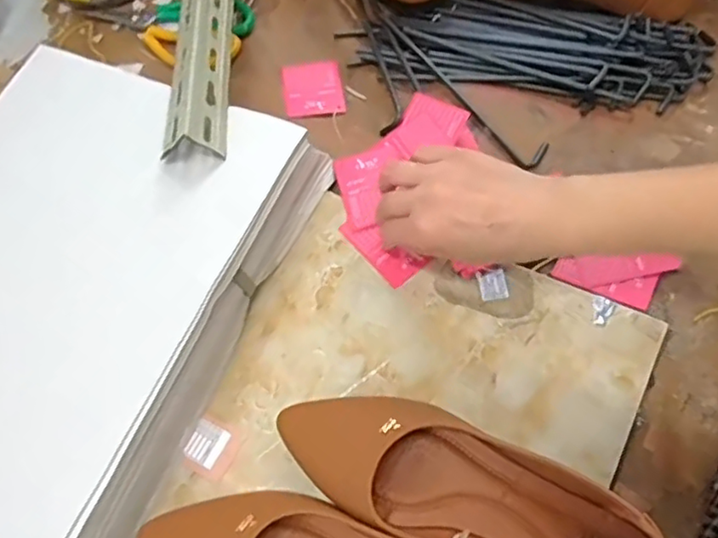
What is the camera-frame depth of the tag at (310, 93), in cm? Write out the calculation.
Edge pixels: (282, 90), (344, 90)
Actual size across the view ~ 5.9 cm
Apparent size = 344 - 282 = 62 px
Focal length ~ 630 px
Depth = focal length * actual size / apparent size = 630 * 5.9 / 62 = 60.0 cm
